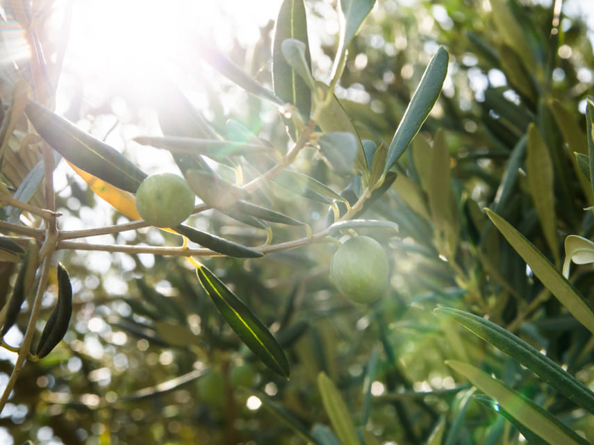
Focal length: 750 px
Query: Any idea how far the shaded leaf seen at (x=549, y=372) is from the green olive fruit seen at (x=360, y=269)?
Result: The vector from the shaded leaf seen at (x=549, y=372) to the green olive fruit seen at (x=360, y=269) has a length of 58mm.
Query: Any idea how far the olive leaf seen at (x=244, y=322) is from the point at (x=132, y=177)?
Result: The vector from the olive leaf seen at (x=244, y=322) to the point at (x=132, y=177) has a length of 63mm.
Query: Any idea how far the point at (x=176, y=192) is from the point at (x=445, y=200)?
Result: The vector from the point at (x=176, y=192) to the point at (x=445, y=200) has a length of 164mm.
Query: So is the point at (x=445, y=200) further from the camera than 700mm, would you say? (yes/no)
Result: no
